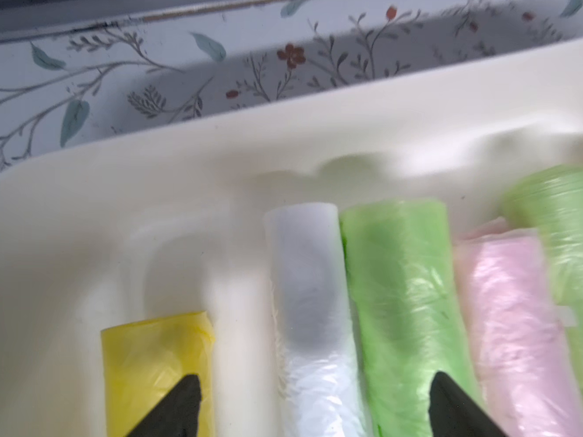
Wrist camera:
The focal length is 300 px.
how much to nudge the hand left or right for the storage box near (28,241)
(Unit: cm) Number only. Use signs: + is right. -12.7
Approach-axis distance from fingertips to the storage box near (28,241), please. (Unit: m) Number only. 0.052
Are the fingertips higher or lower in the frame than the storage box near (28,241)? lower
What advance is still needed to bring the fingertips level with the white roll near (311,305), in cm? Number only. 4.1
